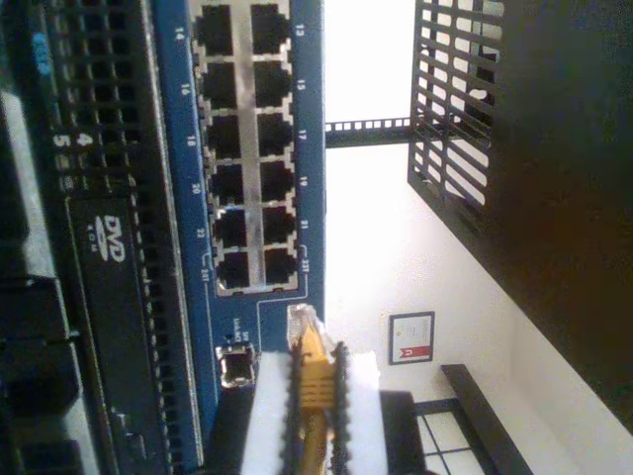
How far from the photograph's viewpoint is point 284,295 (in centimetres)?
19.1

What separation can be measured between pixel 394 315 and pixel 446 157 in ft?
7.97

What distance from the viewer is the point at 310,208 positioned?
7.11 inches

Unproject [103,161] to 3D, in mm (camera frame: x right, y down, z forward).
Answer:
(-56, -19, 154)

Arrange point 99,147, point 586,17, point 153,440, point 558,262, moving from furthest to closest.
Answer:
point 558,262 → point 586,17 → point 153,440 → point 99,147

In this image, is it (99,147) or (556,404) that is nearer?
(99,147)

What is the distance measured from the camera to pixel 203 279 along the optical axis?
0.18 meters

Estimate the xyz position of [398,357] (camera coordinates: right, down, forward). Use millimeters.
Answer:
(364, 600, 2957)

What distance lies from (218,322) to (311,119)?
69 mm

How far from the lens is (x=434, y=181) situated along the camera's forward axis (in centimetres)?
53.6

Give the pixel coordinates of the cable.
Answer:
(312, 369)

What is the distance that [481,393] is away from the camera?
2.95m

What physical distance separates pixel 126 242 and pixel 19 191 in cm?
2.9

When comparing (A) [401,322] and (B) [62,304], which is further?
(A) [401,322]

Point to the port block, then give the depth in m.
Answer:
[245,149], 0.169 m

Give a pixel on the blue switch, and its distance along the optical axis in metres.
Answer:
(189,208), 0.172 metres

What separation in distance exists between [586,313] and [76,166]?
261mm

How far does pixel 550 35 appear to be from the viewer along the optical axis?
1.066 ft

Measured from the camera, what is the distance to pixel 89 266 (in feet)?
0.54

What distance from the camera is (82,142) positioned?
0.493 feet
